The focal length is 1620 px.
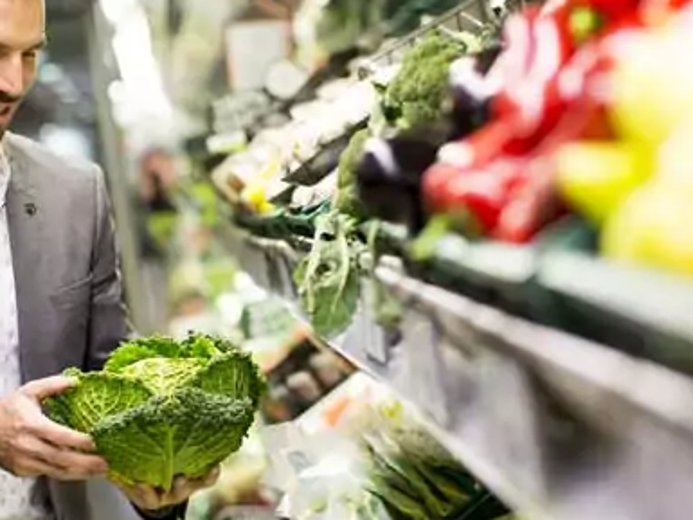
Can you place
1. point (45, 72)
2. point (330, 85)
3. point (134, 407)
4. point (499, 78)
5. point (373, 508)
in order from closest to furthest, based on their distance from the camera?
point (499, 78) → point (134, 407) → point (373, 508) → point (330, 85) → point (45, 72)

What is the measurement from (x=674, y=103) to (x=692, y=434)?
30 centimetres

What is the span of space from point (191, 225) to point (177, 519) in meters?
3.89

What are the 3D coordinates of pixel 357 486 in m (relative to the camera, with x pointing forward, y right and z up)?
(2.74, 0.02, -0.38)

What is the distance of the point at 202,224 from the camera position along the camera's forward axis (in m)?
5.82

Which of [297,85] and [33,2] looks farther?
[297,85]

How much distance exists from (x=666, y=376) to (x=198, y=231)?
5471mm

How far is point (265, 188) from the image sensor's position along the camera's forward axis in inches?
127

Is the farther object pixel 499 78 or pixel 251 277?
pixel 251 277

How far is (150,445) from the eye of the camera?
2.27 metres

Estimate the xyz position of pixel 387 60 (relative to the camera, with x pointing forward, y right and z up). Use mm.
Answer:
(2491, 63, 306)

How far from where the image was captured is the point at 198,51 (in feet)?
20.6

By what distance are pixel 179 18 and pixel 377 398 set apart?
4169 mm

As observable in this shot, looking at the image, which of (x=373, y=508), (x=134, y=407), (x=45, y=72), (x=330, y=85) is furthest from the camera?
(x=45, y=72)

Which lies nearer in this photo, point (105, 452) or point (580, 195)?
point (580, 195)

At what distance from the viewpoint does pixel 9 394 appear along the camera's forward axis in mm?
2348

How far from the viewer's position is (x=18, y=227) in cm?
271

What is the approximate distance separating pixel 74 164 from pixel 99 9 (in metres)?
2.67

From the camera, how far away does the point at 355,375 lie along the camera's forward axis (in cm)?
323

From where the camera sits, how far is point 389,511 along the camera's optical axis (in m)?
2.60

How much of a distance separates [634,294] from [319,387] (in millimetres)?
2642

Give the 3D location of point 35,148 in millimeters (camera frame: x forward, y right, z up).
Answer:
(2881, -557, 200)

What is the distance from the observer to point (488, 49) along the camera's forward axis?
1.53m
